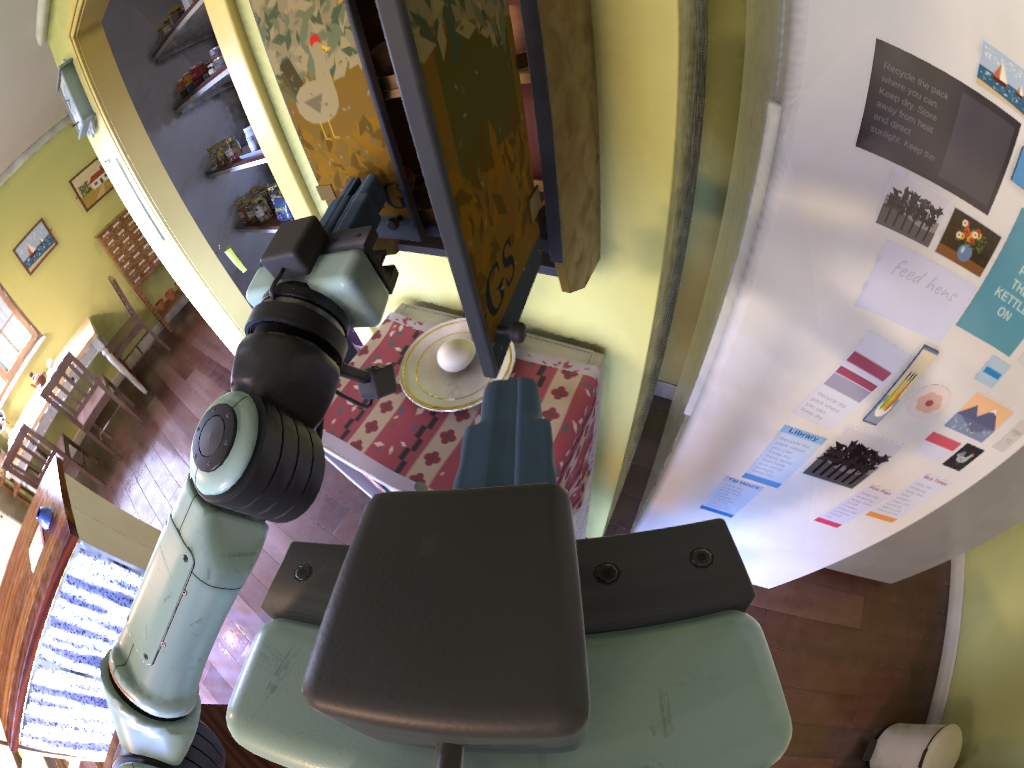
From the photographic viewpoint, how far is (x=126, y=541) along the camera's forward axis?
1.044m

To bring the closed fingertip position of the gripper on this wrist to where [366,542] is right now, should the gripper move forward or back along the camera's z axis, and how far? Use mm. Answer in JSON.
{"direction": "back", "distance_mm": 110}

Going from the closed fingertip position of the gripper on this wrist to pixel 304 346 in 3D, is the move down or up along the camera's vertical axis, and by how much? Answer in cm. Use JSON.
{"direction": "up", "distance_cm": 3.0}

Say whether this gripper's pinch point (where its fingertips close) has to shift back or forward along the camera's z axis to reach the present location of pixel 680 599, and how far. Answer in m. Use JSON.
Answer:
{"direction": "back", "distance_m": 0.104}

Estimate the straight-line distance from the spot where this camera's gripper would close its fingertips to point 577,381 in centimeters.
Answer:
34.0

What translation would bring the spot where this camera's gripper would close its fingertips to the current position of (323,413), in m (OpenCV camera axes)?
(-0.116, 0.008, 0.061)

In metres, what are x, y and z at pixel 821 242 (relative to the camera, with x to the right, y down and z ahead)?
(0.307, -0.140, 0.286)

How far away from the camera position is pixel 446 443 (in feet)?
1.512

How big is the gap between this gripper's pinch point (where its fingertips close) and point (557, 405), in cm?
31.6

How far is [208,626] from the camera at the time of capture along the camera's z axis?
14.7 centimetres

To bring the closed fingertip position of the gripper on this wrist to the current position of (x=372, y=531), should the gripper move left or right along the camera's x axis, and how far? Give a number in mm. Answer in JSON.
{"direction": "left", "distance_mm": 21}

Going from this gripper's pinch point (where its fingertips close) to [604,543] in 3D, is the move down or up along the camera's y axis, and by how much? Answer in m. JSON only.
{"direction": "down", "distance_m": 0.020}

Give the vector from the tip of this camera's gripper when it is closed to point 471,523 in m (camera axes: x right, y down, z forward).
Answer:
(-0.007, 0.009, -0.108)

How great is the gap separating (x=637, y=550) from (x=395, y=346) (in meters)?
0.553

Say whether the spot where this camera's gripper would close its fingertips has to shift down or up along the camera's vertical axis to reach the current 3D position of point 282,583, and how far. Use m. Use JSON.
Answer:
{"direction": "down", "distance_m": 0.032}

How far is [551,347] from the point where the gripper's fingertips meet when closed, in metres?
0.380

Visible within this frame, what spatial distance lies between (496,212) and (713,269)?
0.969 meters

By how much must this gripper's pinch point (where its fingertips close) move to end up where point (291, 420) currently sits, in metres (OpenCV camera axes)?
(-0.122, 0.010, 0.034)

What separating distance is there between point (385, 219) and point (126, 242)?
156.88 inches

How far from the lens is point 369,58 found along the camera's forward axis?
0.668 ft
